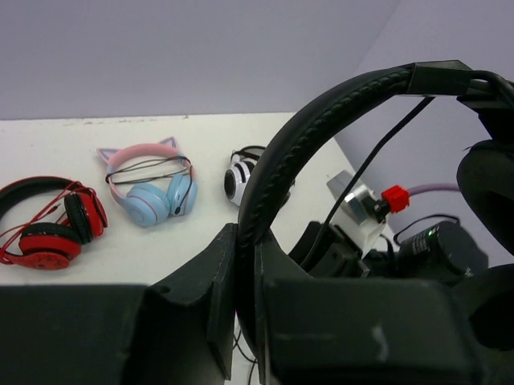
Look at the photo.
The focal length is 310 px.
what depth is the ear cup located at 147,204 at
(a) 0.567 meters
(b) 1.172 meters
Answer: (a)
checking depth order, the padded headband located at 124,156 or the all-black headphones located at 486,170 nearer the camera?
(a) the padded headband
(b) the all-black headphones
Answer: (b)
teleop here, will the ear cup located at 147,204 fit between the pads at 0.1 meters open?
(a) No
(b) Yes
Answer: (b)
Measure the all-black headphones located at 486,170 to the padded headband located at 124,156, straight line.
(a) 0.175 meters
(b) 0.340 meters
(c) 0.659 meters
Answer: (c)
